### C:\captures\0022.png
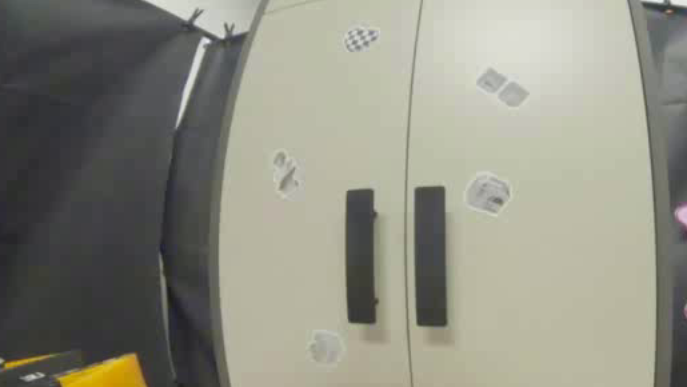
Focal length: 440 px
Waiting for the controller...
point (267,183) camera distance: 52 cm
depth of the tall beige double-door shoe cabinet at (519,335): 36 cm
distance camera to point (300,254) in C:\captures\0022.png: 49 cm
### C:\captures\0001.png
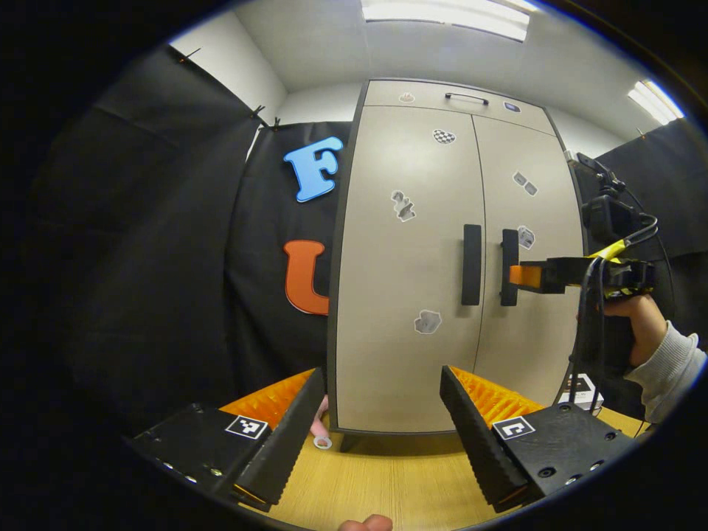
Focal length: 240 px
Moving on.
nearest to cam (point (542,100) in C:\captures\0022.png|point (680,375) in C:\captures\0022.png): point (542,100) in C:\captures\0022.png
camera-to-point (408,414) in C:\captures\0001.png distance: 35 cm
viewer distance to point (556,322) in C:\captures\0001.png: 32 cm
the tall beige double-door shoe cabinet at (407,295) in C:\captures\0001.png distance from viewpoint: 36 cm
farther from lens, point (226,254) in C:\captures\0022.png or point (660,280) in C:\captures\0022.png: point (226,254) in C:\captures\0022.png
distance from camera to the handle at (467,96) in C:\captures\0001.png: 37 cm
